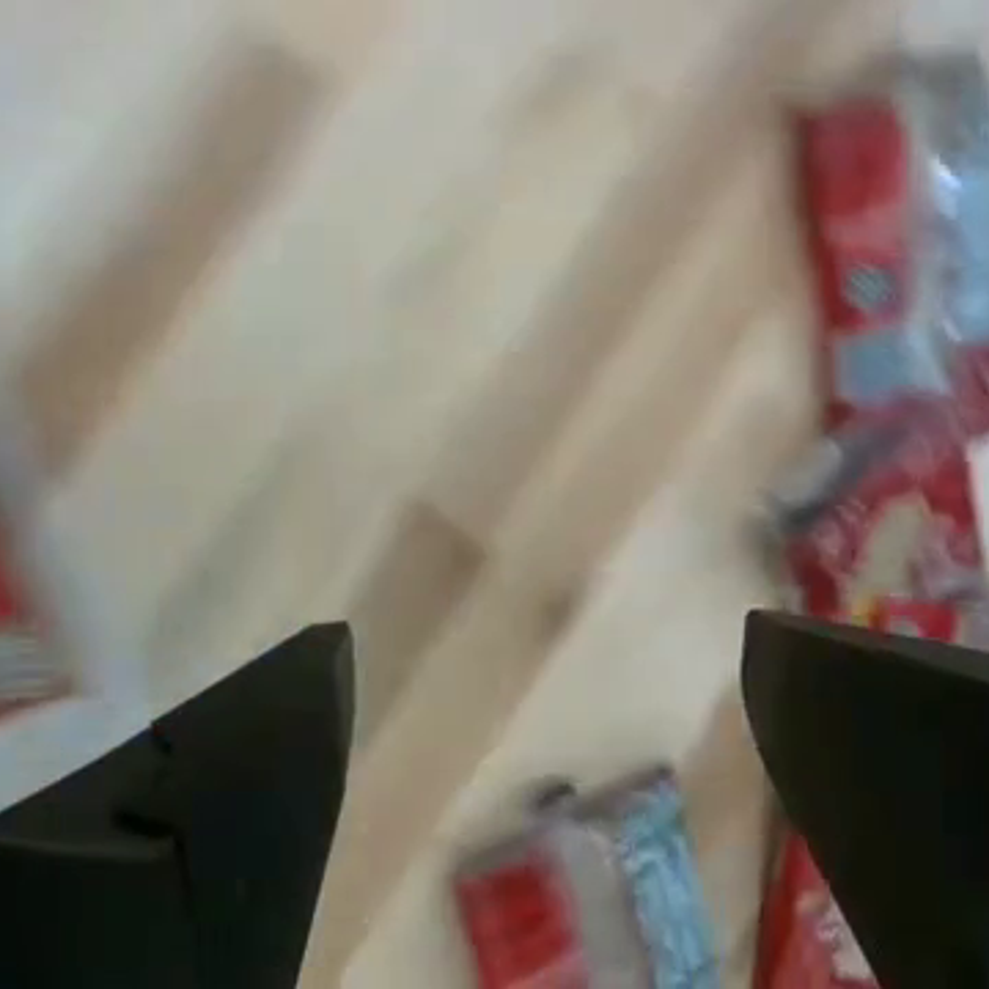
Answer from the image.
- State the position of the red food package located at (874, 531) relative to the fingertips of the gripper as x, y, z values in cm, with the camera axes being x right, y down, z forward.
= (17.5, -0.6, 28.9)
